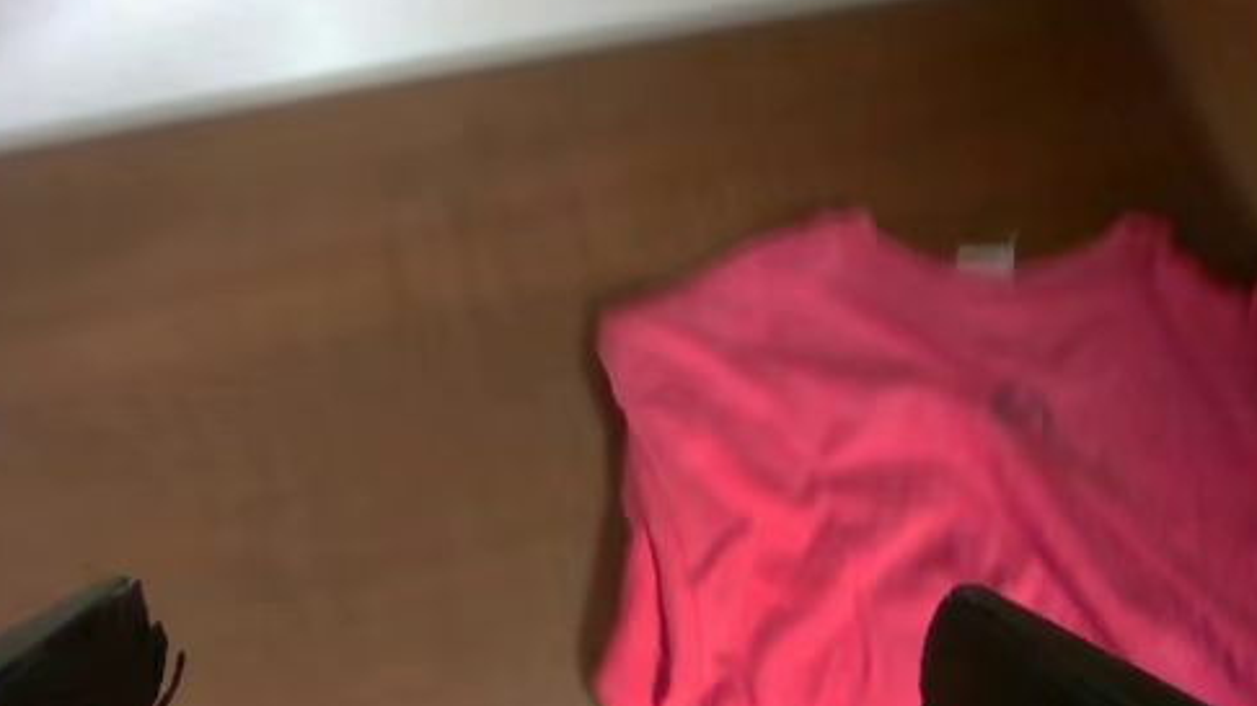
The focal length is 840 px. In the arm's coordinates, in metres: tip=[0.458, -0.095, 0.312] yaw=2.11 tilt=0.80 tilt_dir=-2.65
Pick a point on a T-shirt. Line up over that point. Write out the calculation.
T-shirt: pixel (1072, 433)
Going straight down, the gripper lands at: (506, 635)
Gap right in the picture ≈ 0.291 m
Gap up in the picture ≈ 0.099 m
Picture right, in the arm's axes = (cos(yaw), sin(yaw)) = (cos(2.11), sin(2.11)) = (-0.513, 0.858)
Picture up, in the arm's axes = (-sin(yaw), cos(yaw)) = (-0.858, -0.513)
Move = gap right × picture right + gap up × picture up = 0.291 × (-0.513, 0.858) + 0.099 × (-0.858, -0.513) = (-0.234, 0.199) m
New position = tip + move = (0.458, -0.095) + (-0.234, 0.199) = (0.224, 0.104) m
Distance to move = √((-0.234)² + 0.199²) = 0.307 m
Lined up before the move (within 0.02 m)? 0.307 ≥ 0.02, so no
